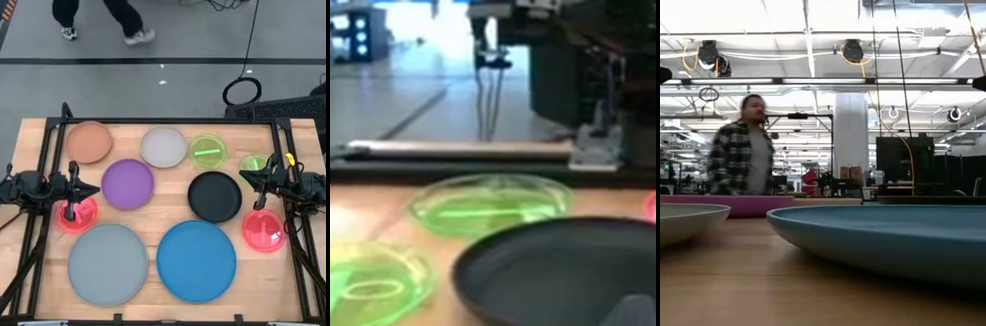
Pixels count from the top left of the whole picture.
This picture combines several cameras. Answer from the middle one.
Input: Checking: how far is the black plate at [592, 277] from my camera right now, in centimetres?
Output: It's about 54.2 centimetres away.
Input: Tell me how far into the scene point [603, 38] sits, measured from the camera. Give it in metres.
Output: That's 0.551 metres.
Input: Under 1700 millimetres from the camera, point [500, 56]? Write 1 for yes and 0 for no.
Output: 1
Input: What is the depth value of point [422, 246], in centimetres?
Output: The depth is 63.1 centimetres.
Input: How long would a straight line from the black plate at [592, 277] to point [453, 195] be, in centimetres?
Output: My estimate is 22.9 centimetres.
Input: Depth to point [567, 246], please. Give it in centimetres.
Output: Roughly 59.8 centimetres from the viewpoint.
